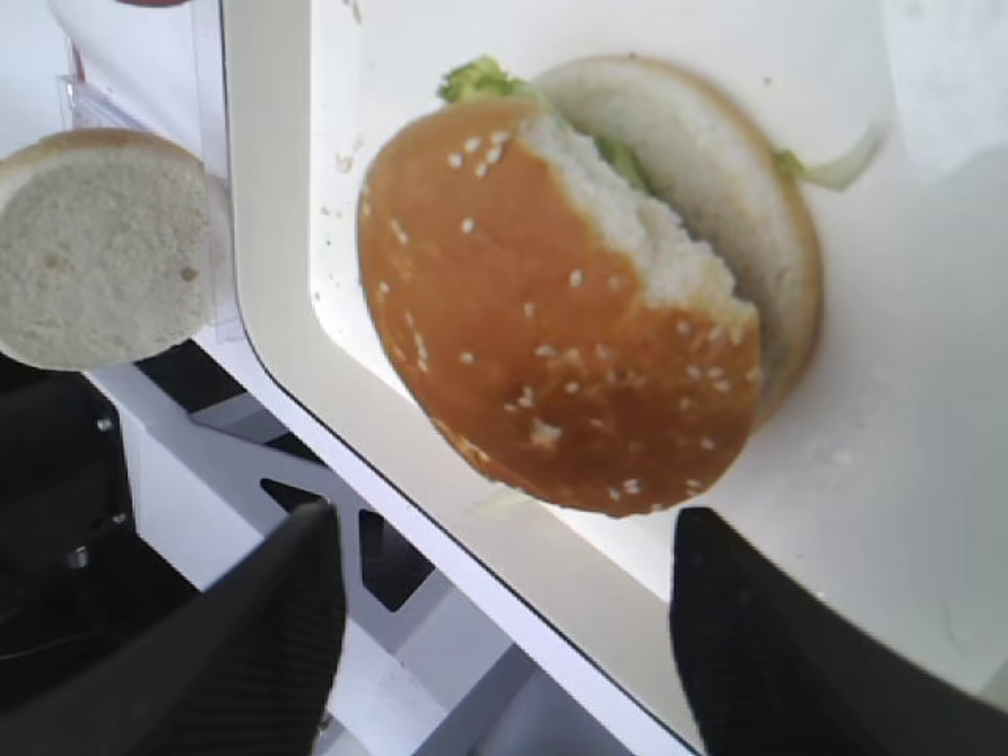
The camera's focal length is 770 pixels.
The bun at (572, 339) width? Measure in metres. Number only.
0.087
